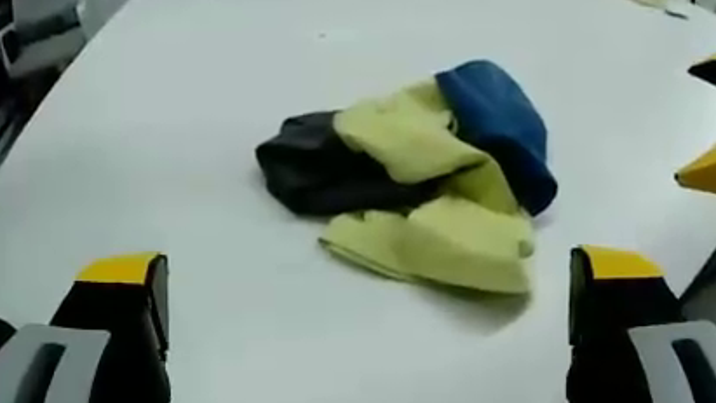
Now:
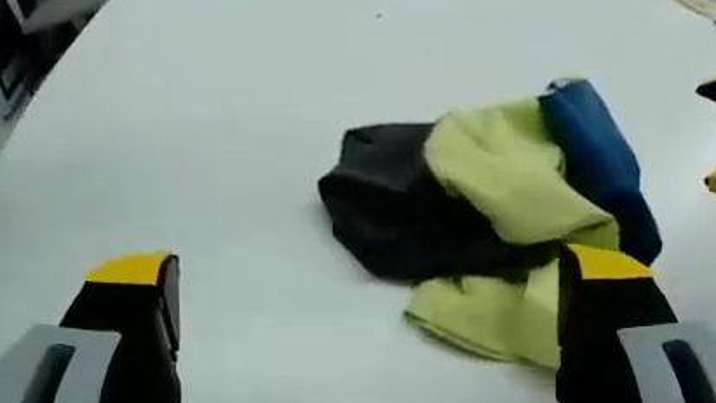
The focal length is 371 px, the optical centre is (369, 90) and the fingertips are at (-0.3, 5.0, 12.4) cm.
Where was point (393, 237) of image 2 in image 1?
[311, 184]
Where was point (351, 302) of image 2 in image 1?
[278, 239]
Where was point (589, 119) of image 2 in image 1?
[482, 87]
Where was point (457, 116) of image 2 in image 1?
[369, 98]
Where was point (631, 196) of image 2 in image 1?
[509, 140]
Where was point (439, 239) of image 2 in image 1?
[347, 184]
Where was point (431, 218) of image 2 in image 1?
[340, 170]
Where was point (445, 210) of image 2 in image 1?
[351, 163]
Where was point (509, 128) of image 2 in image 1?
[410, 101]
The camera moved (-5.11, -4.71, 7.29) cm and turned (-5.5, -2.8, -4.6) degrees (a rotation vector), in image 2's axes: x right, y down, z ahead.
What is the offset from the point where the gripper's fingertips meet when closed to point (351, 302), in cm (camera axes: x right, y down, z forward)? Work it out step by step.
In image 1: (278, 239)
Lens distortion: too large to triangulate
Estimated depth ≈ 19.4 cm
Right of the camera ≈ -1.1 cm
Down from the camera ≈ 12.6 cm
Offset = (right, down, depth) − fingertips = (-1.1, 12.6, 19.4) − (-0.3, 5.0, 12.4) = (-0.8, 7.6, 7.0) cm
Between the fingers? no
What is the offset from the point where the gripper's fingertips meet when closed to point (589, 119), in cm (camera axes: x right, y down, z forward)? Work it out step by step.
In image 1: (482, 87)
Lens distortion: too large to triangulate
Estimated depth ≈ 24.5 cm
Right of the camera ≈ 16.8 cm
Down from the camera ≈ 2.2 cm
Offset = (right, down, depth) − fingertips = (16.8, 2.2, 24.5) − (-0.3, 5.0, 12.4) = (17.1, -2.8, 12.1) cm
Between the fingers? no
